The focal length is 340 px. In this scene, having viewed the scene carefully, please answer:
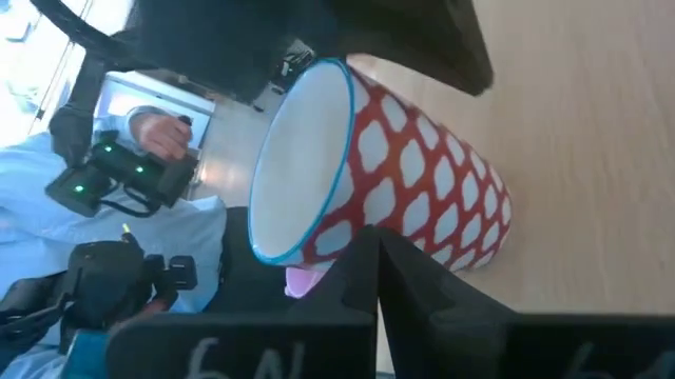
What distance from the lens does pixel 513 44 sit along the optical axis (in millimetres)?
193

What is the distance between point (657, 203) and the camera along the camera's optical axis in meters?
0.121

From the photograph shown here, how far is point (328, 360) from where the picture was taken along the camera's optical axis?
0.034m

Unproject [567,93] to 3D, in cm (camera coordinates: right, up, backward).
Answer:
(10.9, 4.5, -15.9)

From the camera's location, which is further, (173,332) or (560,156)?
(560,156)

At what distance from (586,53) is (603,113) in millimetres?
34

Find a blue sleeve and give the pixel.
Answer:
[27,177]

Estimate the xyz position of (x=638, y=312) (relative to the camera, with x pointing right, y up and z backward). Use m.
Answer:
(0.105, -0.043, -0.117)

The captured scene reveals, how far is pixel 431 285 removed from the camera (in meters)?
0.067

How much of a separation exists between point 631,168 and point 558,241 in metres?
0.038

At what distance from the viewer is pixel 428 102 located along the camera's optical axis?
0.783ft

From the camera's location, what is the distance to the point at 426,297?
0.063 meters

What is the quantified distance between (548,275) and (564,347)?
130 millimetres

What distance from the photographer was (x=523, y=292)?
0.492ft

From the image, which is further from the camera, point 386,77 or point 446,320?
point 386,77

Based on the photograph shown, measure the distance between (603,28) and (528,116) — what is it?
4.7 centimetres

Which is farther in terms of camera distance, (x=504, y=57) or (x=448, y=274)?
(x=504, y=57)

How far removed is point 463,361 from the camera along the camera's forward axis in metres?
0.048
